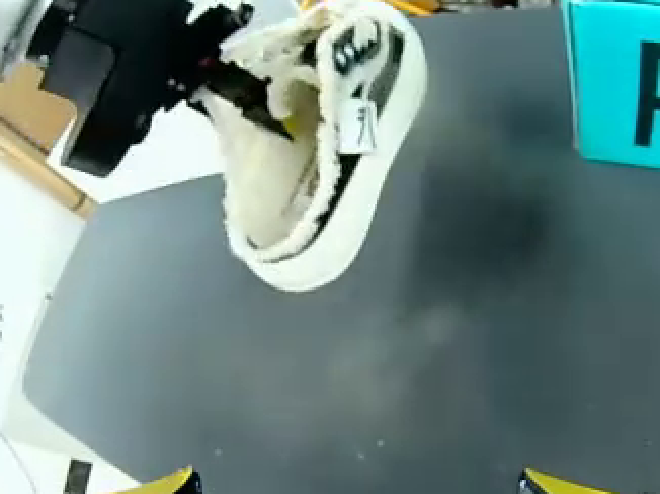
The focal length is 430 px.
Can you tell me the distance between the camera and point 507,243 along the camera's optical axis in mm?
313

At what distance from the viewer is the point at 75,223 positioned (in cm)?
135.6

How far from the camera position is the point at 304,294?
0.375m

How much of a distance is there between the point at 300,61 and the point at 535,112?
24.6cm

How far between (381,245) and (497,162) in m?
0.130

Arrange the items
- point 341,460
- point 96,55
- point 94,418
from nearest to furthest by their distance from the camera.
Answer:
point 96,55 < point 341,460 < point 94,418

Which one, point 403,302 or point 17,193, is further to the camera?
point 17,193

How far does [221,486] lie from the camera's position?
1.015ft

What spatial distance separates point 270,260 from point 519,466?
0.647ft

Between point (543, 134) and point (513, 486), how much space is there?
0.997ft

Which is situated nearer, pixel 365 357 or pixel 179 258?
pixel 365 357

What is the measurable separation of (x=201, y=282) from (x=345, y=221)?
27.4 centimetres

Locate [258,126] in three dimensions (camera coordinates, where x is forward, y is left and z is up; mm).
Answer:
(276, 48, 81)

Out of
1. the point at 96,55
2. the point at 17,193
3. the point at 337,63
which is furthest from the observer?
the point at 17,193

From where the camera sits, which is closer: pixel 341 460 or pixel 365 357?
pixel 341 460

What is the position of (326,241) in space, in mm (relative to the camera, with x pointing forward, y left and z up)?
(223, 2, 3)

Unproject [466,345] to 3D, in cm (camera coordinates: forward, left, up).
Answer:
(28.4, -9.6, -6.7)

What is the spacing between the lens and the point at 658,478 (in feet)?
0.571

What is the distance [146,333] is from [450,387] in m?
0.346

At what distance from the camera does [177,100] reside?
25.1cm

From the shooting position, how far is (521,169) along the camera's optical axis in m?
0.346

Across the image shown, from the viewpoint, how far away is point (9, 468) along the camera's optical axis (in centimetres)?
113.4

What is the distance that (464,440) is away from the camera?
248 millimetres
